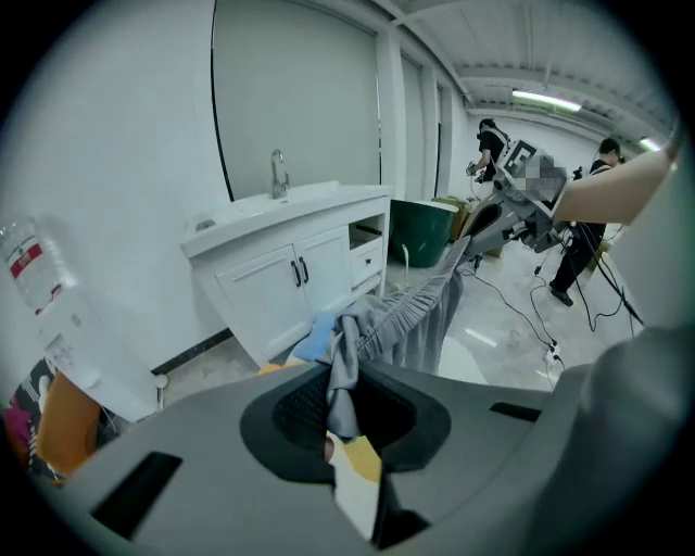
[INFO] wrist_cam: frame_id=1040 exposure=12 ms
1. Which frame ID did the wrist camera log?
The wrist camera logged frame ID 1040.
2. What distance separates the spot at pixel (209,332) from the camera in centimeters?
86.3
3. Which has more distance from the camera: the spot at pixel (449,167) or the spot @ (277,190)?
spot at pixel (449,167)
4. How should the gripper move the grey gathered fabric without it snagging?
Grip firmly and lift slowly.
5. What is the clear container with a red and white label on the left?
It is a large plastic water bottle.
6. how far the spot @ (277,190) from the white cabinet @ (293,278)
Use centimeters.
54.7
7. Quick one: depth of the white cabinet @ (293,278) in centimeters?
64.2
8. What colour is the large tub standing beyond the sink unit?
The large tub is dark green.
